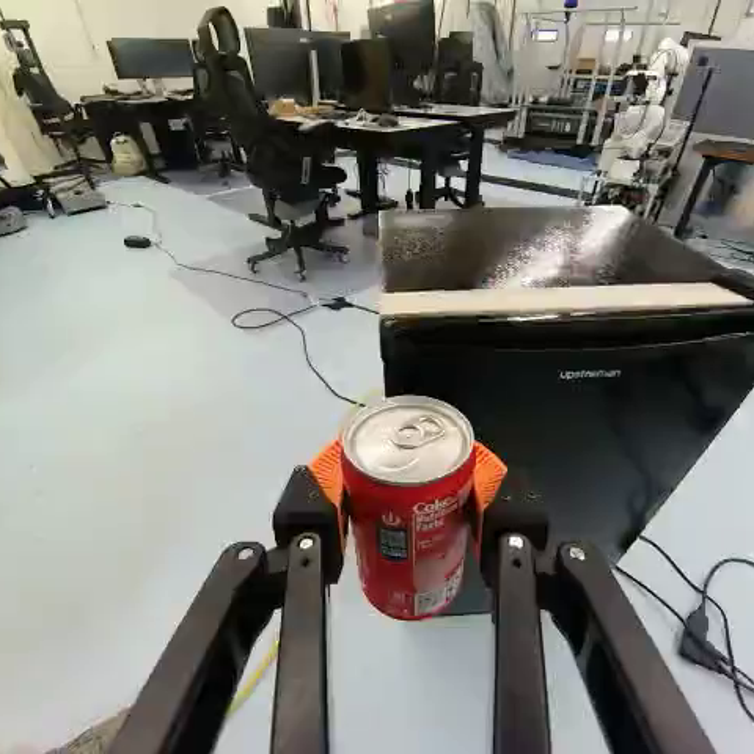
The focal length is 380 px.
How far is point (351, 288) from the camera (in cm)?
222.1
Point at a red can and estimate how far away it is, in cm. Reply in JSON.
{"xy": [410, 443], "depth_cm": 16.8}
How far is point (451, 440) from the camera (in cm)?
16.9
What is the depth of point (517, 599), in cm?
10.8
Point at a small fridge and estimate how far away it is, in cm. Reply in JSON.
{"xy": [599, 349], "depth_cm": 41.2}
